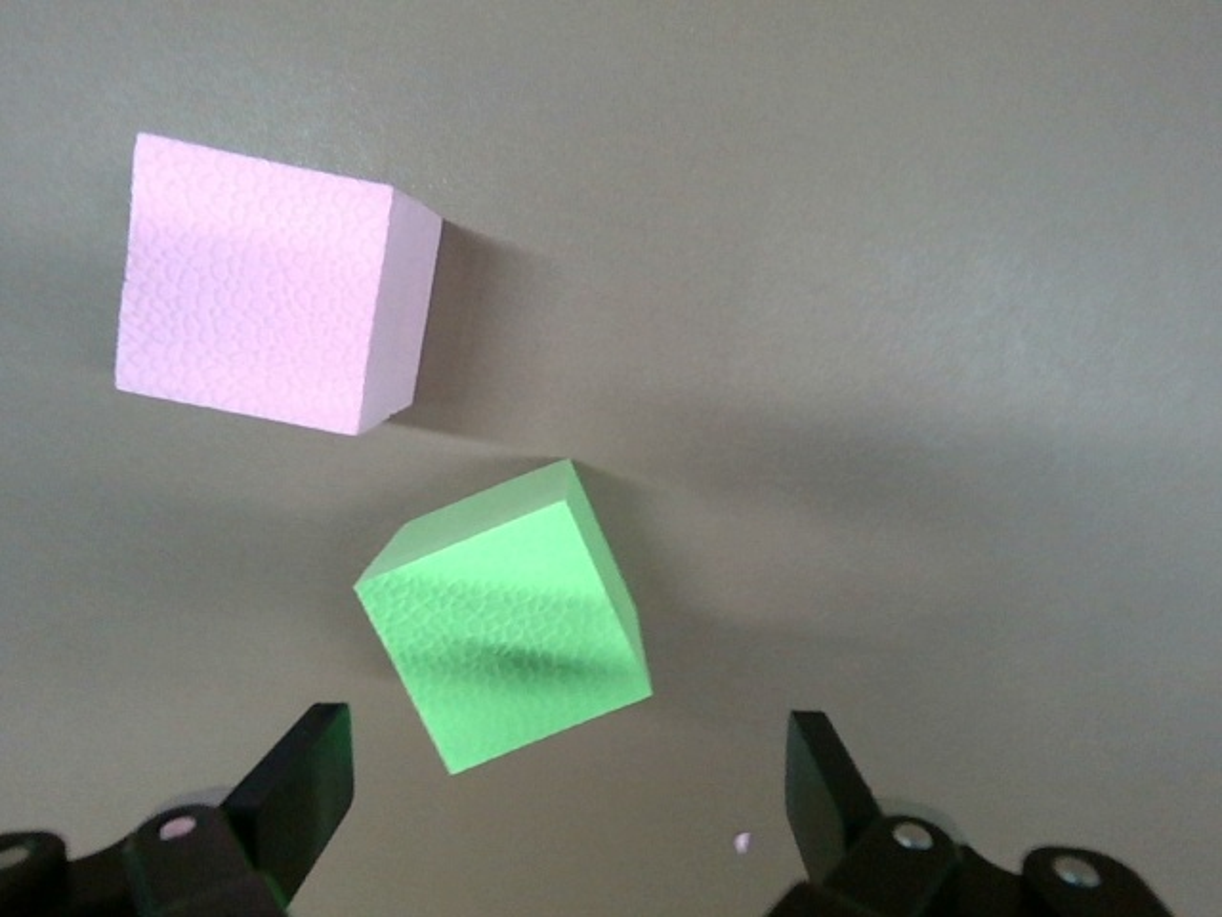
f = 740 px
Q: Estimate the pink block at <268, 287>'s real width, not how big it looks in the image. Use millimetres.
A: about 78 millimetres
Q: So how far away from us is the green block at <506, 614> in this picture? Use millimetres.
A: about 194 millimetres
